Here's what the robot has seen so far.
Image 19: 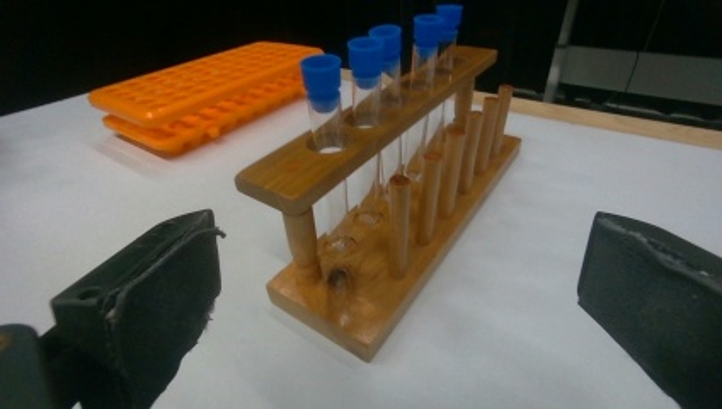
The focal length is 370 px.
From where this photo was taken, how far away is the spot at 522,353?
0.175 m
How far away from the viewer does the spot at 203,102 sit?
0.352 m
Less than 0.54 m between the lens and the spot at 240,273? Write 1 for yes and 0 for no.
1
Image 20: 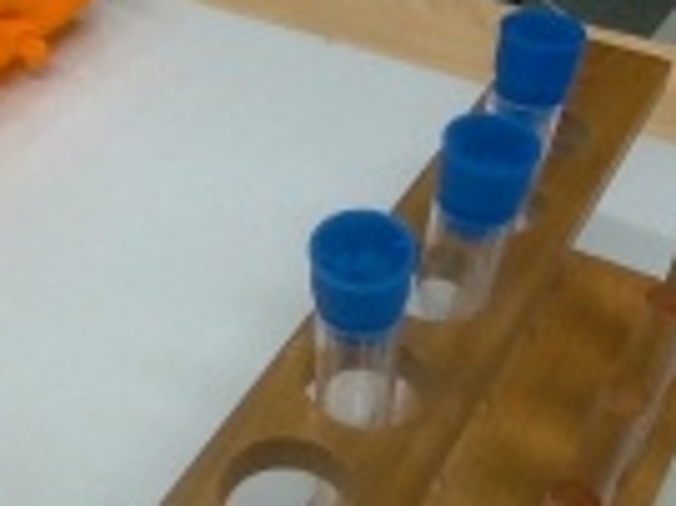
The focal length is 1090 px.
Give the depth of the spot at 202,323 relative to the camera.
0.332 m
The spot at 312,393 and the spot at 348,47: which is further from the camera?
The spot at 348,47
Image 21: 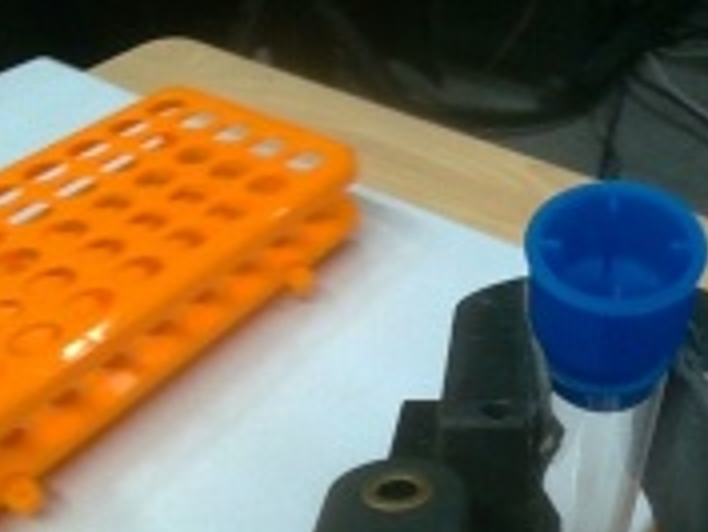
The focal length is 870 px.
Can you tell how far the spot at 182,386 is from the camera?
0.360 m
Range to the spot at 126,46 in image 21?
1.520 m
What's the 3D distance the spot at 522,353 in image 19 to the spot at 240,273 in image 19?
0.162 m
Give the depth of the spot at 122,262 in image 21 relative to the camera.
0.346 m
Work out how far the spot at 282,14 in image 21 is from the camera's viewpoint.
1.629 m
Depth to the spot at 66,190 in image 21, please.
0.395 m
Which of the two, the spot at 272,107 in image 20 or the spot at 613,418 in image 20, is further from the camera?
The spot at 272,107 in image 20
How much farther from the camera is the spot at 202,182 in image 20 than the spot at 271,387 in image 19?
0.214 m
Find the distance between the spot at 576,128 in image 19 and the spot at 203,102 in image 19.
0.364 m
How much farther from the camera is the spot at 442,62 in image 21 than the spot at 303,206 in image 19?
1.473 m
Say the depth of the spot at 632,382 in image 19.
0.161 m
